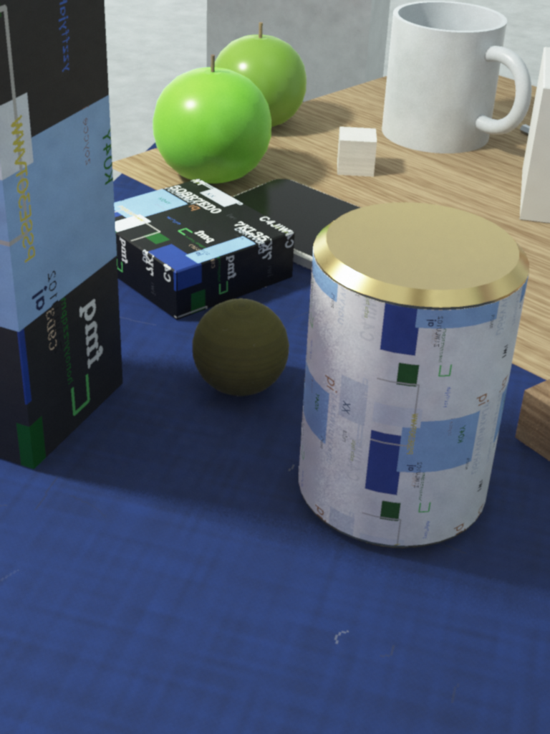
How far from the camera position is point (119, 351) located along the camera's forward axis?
18.46 inches

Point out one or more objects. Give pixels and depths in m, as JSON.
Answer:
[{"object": "mug", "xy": [449, 77], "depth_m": 0.698}, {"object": "cube", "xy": [356, 151], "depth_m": 0.680}]

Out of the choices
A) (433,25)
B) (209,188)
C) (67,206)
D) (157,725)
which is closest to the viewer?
(157,725)

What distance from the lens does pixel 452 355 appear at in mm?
347

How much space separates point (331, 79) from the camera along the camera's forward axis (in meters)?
2.64

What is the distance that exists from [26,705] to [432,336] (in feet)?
0.57

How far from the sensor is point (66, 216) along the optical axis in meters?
0.40

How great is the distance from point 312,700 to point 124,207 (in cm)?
31.6

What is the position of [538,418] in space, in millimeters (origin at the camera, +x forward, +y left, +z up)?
(442, -109, -22)

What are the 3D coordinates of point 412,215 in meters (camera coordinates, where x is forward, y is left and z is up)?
(0.383, -0.049, 0.054)

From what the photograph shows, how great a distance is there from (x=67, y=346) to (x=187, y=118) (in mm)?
244

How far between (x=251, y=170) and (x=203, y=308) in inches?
7.15

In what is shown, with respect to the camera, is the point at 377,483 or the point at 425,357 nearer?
the point at 425,357

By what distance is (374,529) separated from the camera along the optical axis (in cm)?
38.9

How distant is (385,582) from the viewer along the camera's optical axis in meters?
0.38

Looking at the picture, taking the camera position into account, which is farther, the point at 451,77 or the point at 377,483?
the point at 451,77

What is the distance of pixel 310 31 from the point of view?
8.504 ft

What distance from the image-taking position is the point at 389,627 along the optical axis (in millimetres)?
365
